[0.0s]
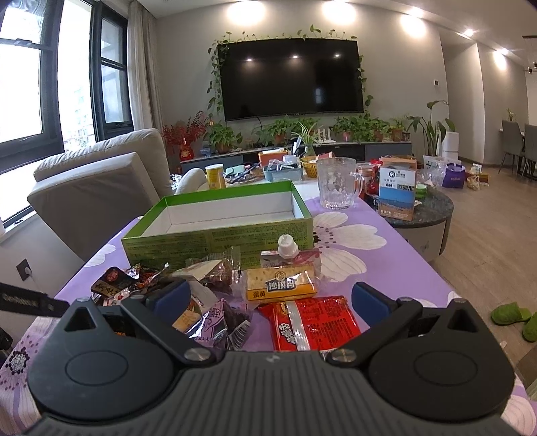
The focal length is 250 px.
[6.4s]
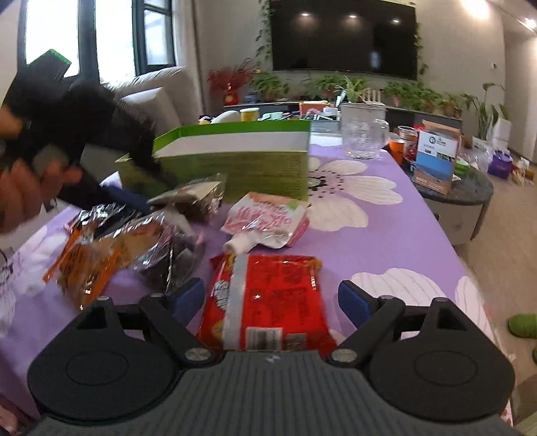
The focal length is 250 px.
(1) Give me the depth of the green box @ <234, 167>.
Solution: 276 mm.
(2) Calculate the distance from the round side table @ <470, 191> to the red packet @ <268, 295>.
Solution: 920 mm.
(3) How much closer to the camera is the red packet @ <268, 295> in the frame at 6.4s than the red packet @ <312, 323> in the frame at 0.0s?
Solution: 54 mm.
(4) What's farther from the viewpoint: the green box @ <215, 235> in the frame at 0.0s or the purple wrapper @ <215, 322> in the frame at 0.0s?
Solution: The green box.
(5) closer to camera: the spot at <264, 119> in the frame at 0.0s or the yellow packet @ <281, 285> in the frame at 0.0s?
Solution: The yellow packet @ <281, 285> in the frame at 0.0s.
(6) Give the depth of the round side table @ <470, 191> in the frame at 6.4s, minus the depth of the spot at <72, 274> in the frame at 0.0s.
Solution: -426 mm.
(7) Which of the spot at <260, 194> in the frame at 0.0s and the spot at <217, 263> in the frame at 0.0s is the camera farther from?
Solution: The spot at <260, 194> in the frame at 0.0s.
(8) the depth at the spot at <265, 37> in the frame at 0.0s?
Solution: 2158 mm.
